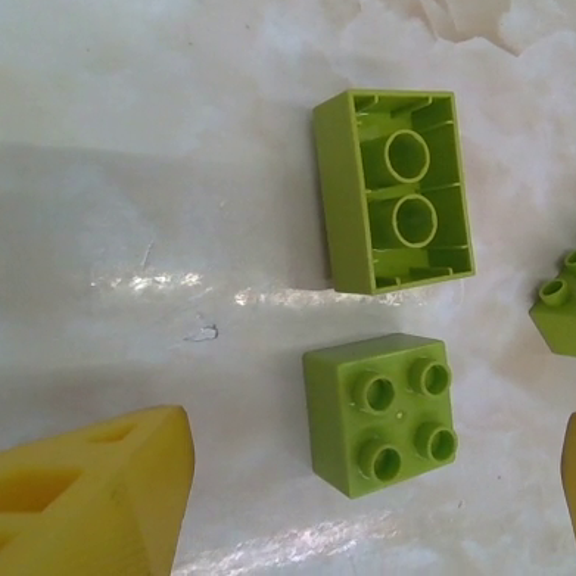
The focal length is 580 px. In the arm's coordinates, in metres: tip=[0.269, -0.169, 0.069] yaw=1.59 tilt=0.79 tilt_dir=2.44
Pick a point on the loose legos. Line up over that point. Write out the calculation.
Loose legos: at (382, 413)
Spot straight below the gripper: (249, 388)
Gap right in the picture ≈ 0.022 m
Gap up in the picture ≈ -0.003 m
Picture right, in the arm's axes = (cos(yaw), sin(yaw)) = (cos(1.59), sin(1.59)) = (-0.019, 1.000)
Picture up, in the arm's axes = (-sin(yaw), cos(yaw)) = (-1.000, -0.019)
Move = gap right * picture right + gap up * picture up = 0.022 * (-0.019, 1.000) + (-0.003) * (-1.000, -0.019) = (0.003, 0.022) m
New position = tip + move = (0.269, -0.169) + (0.003, 0.022) = (0.272, -0.147) m
Distance to move = sqrt(0.003^2 + 0.022^2) = 0.022 m
Lined up before moving (within 0.02 m)? 0.022 >= 0.02, so no
